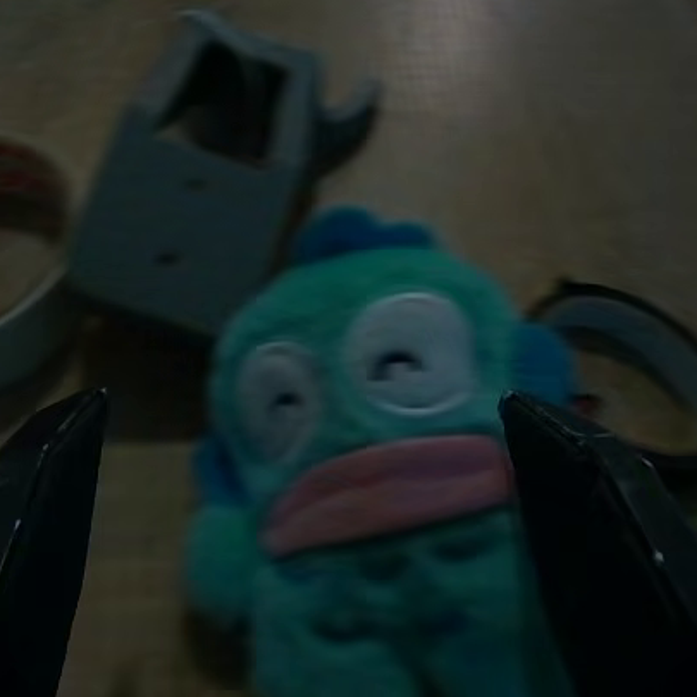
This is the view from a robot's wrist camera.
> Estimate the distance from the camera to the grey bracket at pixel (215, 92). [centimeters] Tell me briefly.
Somewhere near 20.2 cm.
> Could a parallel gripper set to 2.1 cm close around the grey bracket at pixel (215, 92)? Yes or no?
no
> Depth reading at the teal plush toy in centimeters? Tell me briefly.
It's about 11.7 cm away.
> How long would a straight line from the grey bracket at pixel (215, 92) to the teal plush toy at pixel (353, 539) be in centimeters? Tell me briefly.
~13.9 cm
